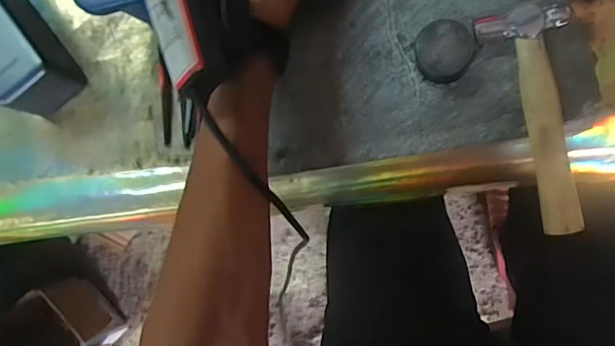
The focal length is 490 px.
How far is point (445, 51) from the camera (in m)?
0.316
